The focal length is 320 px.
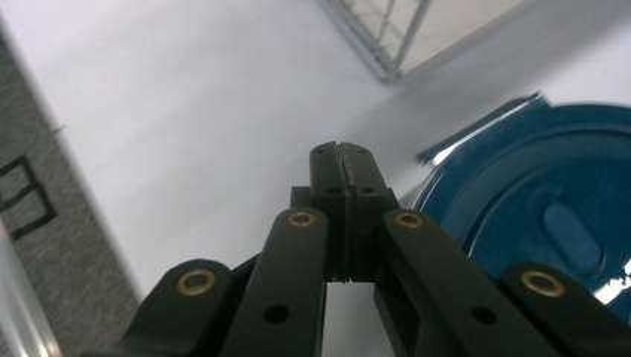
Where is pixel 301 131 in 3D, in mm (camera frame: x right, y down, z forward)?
(-8, -26, 182)

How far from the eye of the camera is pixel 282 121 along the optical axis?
18.3 centimetres

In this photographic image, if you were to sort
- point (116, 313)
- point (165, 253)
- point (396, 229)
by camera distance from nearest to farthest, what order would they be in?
1. point (396, 229)
2. point (165, 253)
3. point (116, 313)

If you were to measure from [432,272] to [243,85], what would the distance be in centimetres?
15.9

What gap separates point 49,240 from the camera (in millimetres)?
838

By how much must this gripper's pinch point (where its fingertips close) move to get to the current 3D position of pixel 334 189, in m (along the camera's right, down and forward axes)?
(-0.005, 0.001, -0.023)

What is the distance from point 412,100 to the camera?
18.6 cm

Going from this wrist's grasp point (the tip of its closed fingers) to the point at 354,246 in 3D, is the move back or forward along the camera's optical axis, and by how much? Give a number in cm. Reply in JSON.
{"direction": "back", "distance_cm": 2.6}

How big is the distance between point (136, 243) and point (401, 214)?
0.486 feet

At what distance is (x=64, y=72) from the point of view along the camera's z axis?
0.189 metres

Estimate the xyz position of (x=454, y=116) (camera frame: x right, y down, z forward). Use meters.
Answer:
(0.079, -0.036, 0.184)

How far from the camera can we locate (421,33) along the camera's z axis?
7.11 inches

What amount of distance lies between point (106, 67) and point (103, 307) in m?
0.832

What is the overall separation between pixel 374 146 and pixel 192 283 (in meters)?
0.137

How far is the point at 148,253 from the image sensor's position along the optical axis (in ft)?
0.553

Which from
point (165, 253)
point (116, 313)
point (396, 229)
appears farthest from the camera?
point (116, 313)

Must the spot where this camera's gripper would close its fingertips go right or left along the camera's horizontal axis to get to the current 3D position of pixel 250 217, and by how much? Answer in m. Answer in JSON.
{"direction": "left", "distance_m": 0.044}

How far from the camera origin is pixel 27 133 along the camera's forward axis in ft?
2.939

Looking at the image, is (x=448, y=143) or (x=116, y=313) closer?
(x=448, y=143)

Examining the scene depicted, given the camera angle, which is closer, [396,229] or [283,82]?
[396,229]

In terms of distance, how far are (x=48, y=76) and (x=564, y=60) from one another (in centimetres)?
30.7

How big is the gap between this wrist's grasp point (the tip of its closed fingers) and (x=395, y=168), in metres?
0.075

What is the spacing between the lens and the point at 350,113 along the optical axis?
0.184m

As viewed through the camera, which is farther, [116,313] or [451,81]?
[116,313]

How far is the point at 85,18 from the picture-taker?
19.6cm

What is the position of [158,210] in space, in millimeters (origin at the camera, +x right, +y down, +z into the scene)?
(-84, 17, 172)

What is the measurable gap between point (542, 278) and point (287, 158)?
5.29 inches
